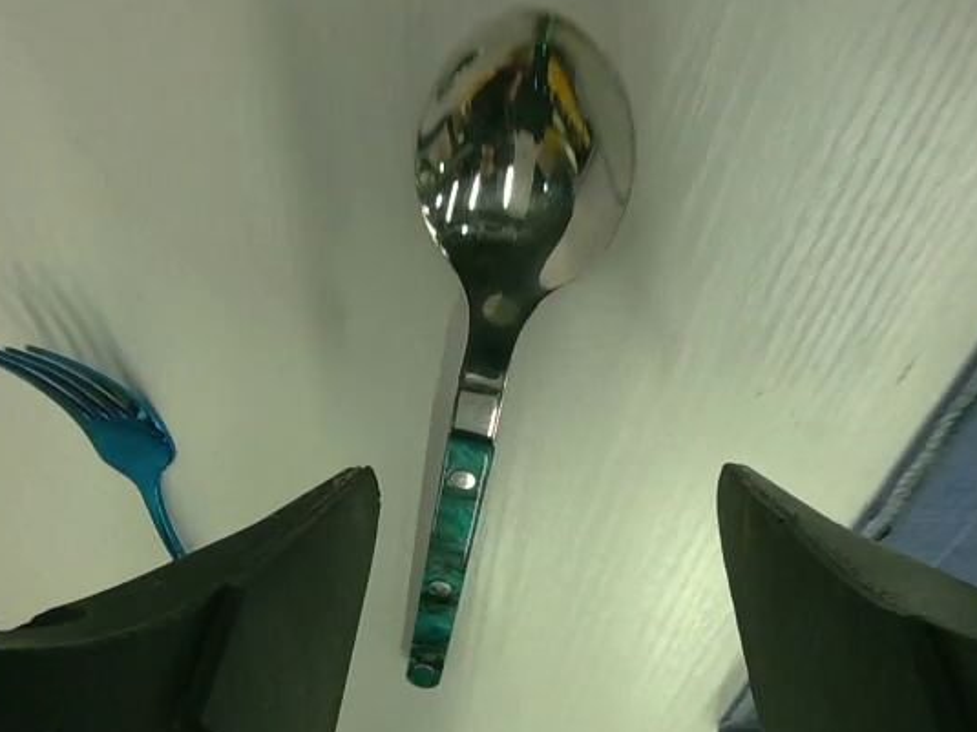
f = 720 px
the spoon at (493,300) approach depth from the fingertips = 1 inch
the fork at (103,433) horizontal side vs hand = left
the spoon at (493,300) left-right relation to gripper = left
